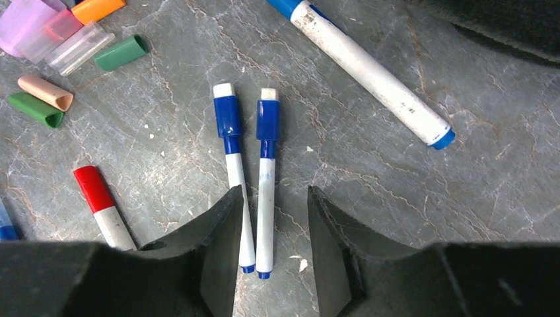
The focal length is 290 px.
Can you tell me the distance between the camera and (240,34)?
0.18 meters

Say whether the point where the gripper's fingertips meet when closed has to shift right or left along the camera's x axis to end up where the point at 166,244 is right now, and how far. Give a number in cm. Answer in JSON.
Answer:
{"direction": "left", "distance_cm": 2.7}

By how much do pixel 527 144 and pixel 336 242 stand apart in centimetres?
15.4

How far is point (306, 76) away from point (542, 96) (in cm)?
13.3

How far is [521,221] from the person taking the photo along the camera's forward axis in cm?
16.1

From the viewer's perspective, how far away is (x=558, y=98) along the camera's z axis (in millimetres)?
159

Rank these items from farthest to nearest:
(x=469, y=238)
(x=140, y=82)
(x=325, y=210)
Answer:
(x=140, y=82), (x=469, y=238), (x=325, y=210)

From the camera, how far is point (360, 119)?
17.0cm

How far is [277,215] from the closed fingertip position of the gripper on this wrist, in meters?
0.03

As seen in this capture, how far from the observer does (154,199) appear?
0.598ft

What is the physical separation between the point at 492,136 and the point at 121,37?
236 mm

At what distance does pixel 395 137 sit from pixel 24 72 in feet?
0.81

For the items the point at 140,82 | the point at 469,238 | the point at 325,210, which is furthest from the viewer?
the point at 140,82

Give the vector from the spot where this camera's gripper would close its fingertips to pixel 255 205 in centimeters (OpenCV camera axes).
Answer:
(-1.2, 1.1, 2.7)

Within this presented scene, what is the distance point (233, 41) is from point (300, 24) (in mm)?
44

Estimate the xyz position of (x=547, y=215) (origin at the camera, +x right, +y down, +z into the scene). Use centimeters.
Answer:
(15.1, 3.2, 15.9)

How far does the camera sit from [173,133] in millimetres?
181

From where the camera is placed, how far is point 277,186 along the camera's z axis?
0.573 feet

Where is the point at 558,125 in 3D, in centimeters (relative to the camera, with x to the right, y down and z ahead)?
(15.7, -1.9, 15.9)

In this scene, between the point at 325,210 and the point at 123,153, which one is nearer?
the point at 325,210

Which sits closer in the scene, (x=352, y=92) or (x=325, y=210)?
(x=325, y=210)

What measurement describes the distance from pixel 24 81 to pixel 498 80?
0.943 feet

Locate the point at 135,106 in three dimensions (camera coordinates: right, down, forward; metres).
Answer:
(-0.093, -0.034, 0.184)

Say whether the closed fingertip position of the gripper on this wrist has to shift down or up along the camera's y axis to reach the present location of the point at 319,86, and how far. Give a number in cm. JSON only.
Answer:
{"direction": "up", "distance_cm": 6.1}

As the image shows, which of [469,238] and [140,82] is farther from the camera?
[140,82]

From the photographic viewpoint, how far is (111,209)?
17.9 centimetres

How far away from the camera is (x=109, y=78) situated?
0.19 meters
